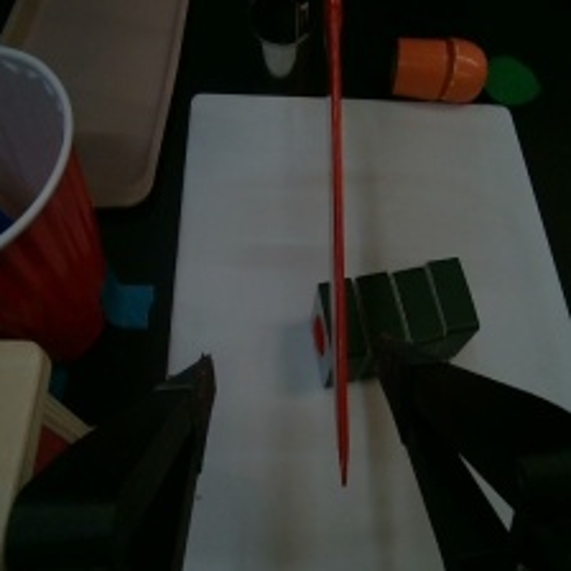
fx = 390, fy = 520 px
Input: What's the distance to the white board at (243, 253) from the camera position? Use cm.
Output: 29.2
Input: I need the actual distance from the white board at (243, 253) to the point at (302, 238), not the on-screen one. Use cm.
Output: 4.5
Input: Depth reading at the point at (291, 184)? Use cm.
Output: 31.7
Input: Let me know how far beyond the point at (21, 373) the point at (302, 238) sits along the viewing direction. Use cm.
Output: 16.1
Input: I'd like the distance from the camera to the point at (169, 85). Use cm.
Output: 34.7
Input: The point at (212, 95) — depth? Use cm.
Output: 34.8
